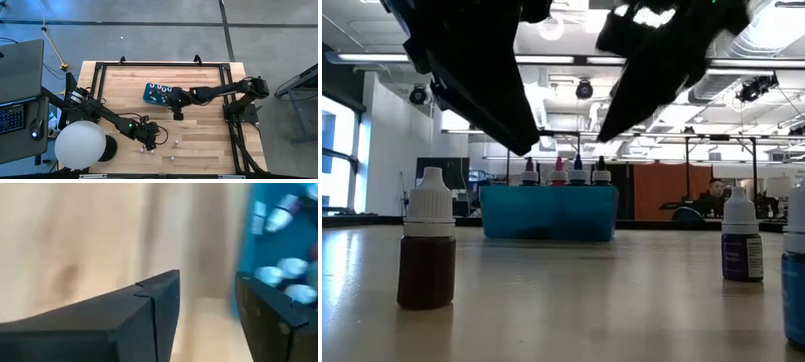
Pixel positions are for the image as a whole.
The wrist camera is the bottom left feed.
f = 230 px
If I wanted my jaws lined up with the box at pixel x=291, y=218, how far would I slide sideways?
right by 10.0 centimetres
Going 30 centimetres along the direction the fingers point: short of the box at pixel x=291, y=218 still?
no
